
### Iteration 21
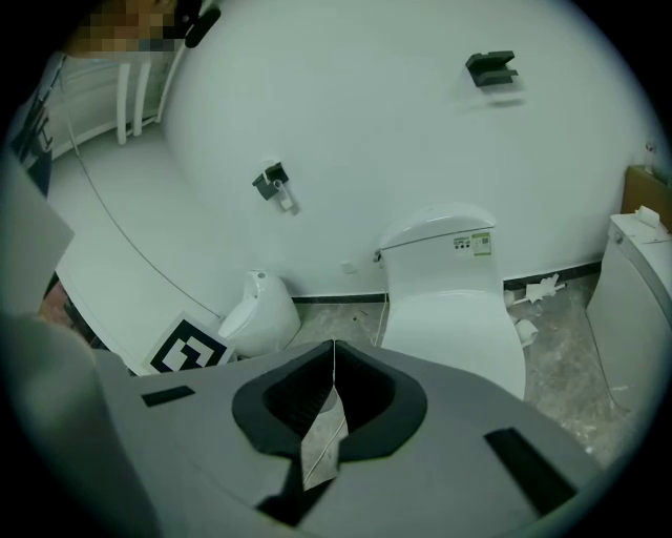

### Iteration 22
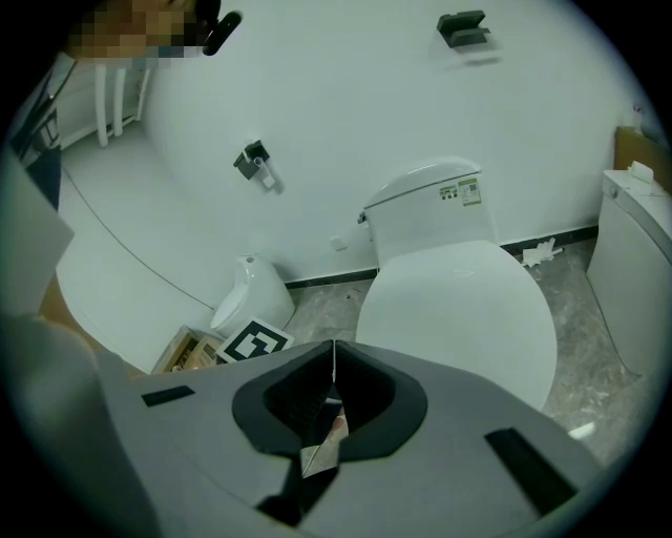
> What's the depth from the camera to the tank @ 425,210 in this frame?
Depth: 41.2 centimetres.
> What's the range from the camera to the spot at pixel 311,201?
Somewhere near 86.3 centimetres.
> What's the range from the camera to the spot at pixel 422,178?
That's 37.1 centimetres.
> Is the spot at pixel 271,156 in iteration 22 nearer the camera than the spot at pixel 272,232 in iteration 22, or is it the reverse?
The spot at pixel 271,156 in iteration 22 is closer to the camera.
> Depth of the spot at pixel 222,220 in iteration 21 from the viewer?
It's roughly 130.1 centimetres from the lens.
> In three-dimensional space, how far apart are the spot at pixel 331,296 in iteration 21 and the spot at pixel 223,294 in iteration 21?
approx 109.3 centimetres
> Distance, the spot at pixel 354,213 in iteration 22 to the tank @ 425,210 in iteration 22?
About 46.4 centimetres.
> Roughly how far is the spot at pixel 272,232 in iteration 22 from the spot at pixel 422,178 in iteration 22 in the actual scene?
Around 106.1 centimetres, point to point.
